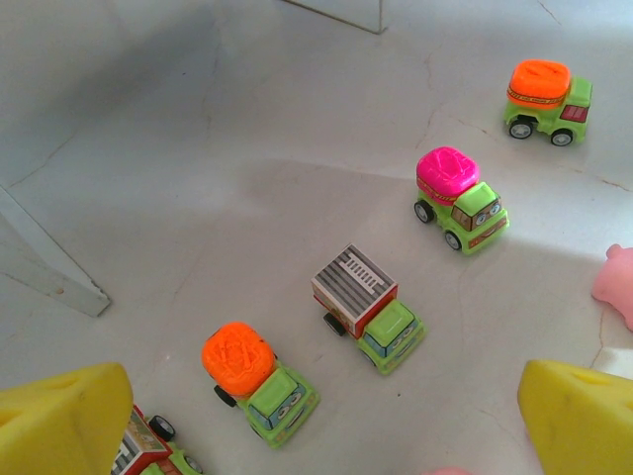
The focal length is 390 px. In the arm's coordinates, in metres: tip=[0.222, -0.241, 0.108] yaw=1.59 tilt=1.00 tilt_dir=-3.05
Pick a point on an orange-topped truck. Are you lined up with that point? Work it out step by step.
Orange-topped truck: at (275, 398)
Where the gripper would land if it went straight down: (347, 424)
Error right in the image ≈ -0.027 m
Error up in the image ≈ 0.008 m
Image right, in the arm's axes = (cos(yaw), sin(yaw)) = (cos(1.59), sin(1.59)) = (-0.019, 1.000)
Image up, in the arm's axes = (-sin(yaw), cos(yaw)) = (-1.000, -0.019)
Move = error right × image right + error up × image up = -0.027 × (-0.019, 1.000) + 0.008 × (-1.000, -0.019) = (-0.007, -0.027) m
Target = tip + move = (0.222, -0.241) + (-0.007, -0.027) = (0.215, -0.268) m
Length of the move = √((-0.007)² + (-0.027)²) = 0.028 m
Lined up (within 0.02 m)? 0.028 ≥ 0.02, so no
